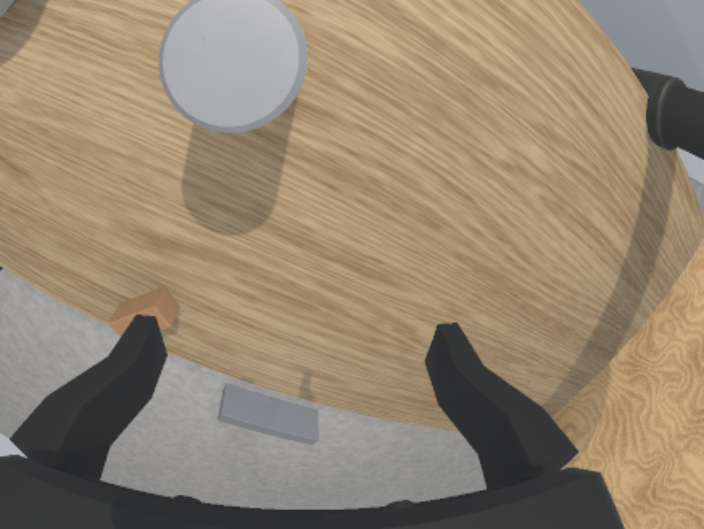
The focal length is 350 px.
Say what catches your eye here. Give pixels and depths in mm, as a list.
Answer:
- can (232, 60): 134 mm
- box (147, 305): 300 mm

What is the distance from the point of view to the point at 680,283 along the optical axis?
0.448 meters

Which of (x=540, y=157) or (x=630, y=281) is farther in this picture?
(x=630, y=281)

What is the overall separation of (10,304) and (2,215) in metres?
1.911

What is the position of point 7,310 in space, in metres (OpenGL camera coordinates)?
(-2.005, -0.335, -1.340)

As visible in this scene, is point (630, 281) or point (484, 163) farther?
point (630, 281)

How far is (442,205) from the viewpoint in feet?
1.030

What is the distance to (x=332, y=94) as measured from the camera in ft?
0.815

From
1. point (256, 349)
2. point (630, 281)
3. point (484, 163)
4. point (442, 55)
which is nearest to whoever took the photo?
point (442, 55)

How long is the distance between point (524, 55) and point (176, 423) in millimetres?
2485

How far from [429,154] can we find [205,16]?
21.2cm

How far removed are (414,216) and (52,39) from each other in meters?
0.370

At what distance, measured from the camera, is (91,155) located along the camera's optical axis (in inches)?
9.42

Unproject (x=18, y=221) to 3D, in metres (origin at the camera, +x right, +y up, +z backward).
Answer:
(-0.360, 0.038, -0.256)

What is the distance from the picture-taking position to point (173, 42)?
0.124 meters

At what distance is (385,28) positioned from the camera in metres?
0.224

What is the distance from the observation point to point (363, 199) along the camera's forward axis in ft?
0.986

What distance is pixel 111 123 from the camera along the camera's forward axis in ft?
0.750
